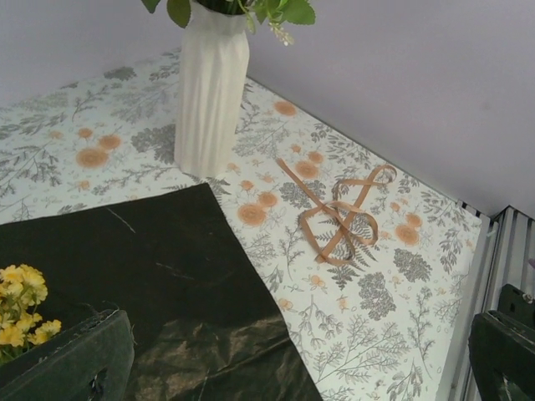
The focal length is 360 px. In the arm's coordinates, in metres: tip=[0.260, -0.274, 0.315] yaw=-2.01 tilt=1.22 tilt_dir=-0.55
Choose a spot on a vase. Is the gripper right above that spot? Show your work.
Vase: pixel (216, 45)
Spot straight below the gripper: below the picture
Error right in the picture ≈ -0.069 m
Error up in the picture ≈ 0.366 m
Picture right, in the arm's axes = (cos(yaw), sin(yaw)) = (cos(-2.01), sin(-2.01)) = (-0.425, -0.905)
Picture up, in the arm's axes = (-sin(yaw), cos(yaw)) = (0.905, -0.425)
Move = error right × picture right + error up × picture up = -0.069 × (-0.425, -0.905) + 0.366 × (0.905, -0.425) = (0.361, -0.093) m
New position = tip + move = (0.260, -0.274) + (0.361, -0.093) = (0.621, -0.367) m
Length of the move = √(0.361² + (-0.093)²) = 0.373 m
Lined up (within 0.02 m)? 0.373 ≥ 0.02, so no
